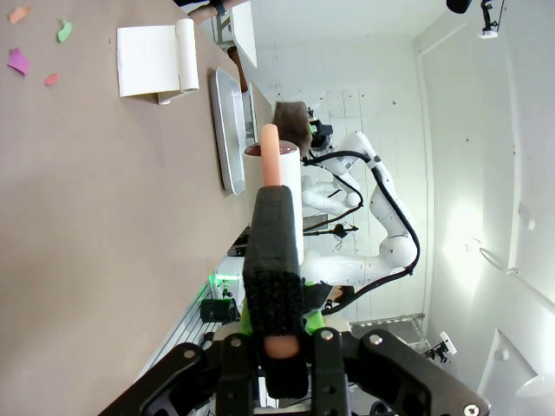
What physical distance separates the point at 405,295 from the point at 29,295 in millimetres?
4827

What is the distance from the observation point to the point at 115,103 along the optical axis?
0.35 meters

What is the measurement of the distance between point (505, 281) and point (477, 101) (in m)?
1.70

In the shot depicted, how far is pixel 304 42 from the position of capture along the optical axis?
3929mm

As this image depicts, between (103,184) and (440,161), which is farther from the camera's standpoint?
(440,161)

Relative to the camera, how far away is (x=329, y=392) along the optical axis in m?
0.08

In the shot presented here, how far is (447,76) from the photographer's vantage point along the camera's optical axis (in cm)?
301.5

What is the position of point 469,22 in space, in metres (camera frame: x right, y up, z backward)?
(1.819, 1.976, -2.213)

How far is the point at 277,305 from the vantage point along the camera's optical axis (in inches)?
4.00

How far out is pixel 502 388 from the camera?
2013mm

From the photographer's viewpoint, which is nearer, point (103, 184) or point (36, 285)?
point (36, 285)

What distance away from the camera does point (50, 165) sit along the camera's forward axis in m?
0.24

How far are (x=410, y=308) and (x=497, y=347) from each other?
2.27 m

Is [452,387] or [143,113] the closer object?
[452,387]

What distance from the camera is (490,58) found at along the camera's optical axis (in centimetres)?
206.4

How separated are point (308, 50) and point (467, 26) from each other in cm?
228.5

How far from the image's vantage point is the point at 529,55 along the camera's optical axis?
59.82 inches

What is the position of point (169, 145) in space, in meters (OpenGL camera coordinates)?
(-0.200, 0.139, -0.513)

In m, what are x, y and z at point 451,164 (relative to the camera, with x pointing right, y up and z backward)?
(1.982, 0.708, -3.290)

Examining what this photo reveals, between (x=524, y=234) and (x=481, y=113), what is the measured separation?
4.067 ft

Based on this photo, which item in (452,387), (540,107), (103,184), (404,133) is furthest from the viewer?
(404,133)

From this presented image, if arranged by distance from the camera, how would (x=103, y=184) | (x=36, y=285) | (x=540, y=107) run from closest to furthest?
(x=36, y=285) < (x=103, y=184) < (x=540, y=107)

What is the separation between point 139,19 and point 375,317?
4834 mm
